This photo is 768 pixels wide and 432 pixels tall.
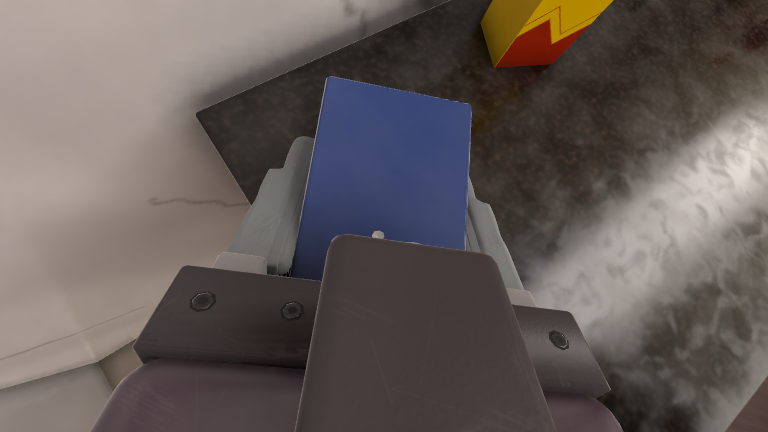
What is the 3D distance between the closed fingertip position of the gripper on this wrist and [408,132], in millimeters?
48

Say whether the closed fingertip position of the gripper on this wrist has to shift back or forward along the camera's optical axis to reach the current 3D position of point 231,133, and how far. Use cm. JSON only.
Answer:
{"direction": "forward", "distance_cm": 13.0}

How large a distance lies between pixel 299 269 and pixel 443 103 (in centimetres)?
7.6

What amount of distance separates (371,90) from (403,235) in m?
0.05

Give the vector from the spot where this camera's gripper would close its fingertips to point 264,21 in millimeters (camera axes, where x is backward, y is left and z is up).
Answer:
(-118, 100, 147)

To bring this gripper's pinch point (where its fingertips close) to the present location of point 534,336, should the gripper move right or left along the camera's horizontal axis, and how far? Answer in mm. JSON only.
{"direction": "right", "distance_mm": 37}

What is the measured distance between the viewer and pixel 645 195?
13.49 inches

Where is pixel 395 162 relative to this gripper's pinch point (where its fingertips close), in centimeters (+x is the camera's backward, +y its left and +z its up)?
(4.9, -0.7, -0.2)

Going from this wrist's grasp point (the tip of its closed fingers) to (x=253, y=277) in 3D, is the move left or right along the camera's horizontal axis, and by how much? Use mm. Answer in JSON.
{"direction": "left", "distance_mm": 26}

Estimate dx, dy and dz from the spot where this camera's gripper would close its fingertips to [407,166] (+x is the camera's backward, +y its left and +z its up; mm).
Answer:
(49, -11, -3)

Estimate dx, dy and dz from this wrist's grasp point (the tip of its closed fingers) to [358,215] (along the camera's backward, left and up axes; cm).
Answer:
(5.6, 0.5, -2.0)

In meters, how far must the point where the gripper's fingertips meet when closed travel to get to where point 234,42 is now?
0.22

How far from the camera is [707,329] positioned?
316 mm

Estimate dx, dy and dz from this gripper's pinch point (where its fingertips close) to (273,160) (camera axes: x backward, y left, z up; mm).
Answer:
(-130, 96, 30)

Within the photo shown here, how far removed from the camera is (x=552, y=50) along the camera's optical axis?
1.114 ft

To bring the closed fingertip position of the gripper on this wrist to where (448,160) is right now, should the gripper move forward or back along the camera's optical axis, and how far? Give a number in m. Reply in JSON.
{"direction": "back", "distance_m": 0.046}

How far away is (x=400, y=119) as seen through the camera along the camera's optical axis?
0.11m

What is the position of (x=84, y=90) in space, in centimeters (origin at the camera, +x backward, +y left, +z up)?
(-23.6, 22.1, 9.3)

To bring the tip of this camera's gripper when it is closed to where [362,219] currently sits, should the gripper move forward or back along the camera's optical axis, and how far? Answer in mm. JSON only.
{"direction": "back", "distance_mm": 56}

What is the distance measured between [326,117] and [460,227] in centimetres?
5.8
